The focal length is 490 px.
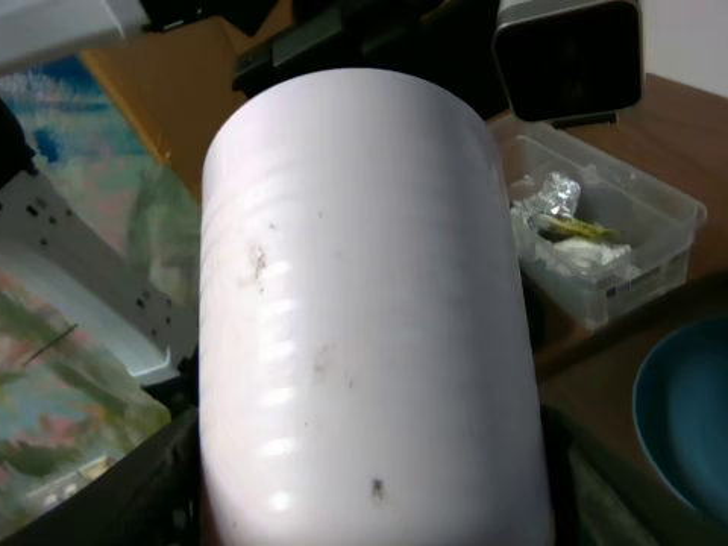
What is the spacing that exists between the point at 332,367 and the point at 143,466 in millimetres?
34

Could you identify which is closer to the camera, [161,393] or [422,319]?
[422,319]

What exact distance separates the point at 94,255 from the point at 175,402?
0.487 feet

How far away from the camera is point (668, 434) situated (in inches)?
15.51

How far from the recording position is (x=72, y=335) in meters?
1.083

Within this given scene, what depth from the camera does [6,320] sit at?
1.019 metres

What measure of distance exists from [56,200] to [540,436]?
386 mm

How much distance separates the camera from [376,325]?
0.077 m

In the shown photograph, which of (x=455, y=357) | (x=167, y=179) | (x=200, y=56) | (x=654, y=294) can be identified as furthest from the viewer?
(x=167, y=179)

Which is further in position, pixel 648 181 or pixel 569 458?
pixel 648 181

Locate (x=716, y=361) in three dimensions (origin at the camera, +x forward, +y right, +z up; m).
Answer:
(0.410, 0.295, -0.074)

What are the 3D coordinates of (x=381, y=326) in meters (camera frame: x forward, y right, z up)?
(0.077, 0.003, -0.008)

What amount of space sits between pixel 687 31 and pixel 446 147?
0.818 meters

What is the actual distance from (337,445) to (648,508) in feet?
0.143

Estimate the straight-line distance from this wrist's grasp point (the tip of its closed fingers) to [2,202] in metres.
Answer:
0.341

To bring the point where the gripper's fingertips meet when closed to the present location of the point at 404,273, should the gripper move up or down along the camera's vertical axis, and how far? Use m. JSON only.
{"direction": "up", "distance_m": 0.034}

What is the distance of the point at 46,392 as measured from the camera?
1.144m

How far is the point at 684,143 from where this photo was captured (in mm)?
651

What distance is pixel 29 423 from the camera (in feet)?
3.859

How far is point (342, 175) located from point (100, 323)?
0.368 metres

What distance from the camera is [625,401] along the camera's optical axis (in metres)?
0.434

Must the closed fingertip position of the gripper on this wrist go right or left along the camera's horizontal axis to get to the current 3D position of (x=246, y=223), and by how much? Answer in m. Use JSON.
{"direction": "left", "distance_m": 0.020}

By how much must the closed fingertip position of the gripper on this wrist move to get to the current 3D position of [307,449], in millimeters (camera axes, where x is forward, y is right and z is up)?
(-23, -8, 9)

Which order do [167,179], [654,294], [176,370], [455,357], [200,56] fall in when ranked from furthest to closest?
[167,179] > [200,56] > [654,294] > [176,370] > [455,357]

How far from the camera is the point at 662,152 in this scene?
0.652 m

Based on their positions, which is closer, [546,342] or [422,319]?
[422,319]

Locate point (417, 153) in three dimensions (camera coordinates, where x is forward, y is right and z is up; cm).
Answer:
(8.9, 1.0, 2.2)
